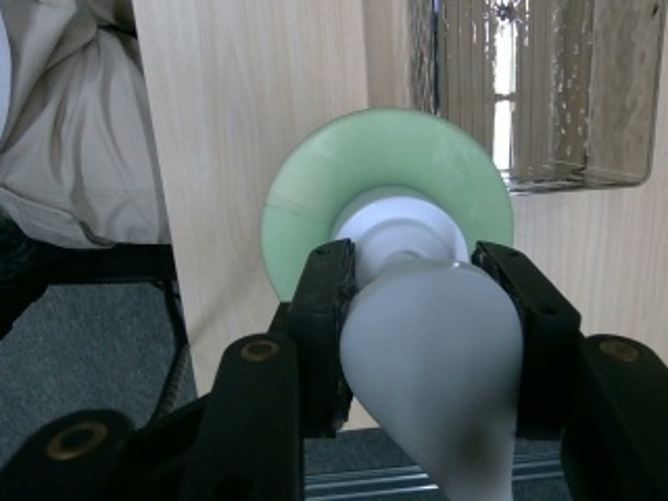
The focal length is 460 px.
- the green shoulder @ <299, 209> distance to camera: 166 mm
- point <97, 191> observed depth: 407 mm
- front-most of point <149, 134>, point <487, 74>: point <487, 74>
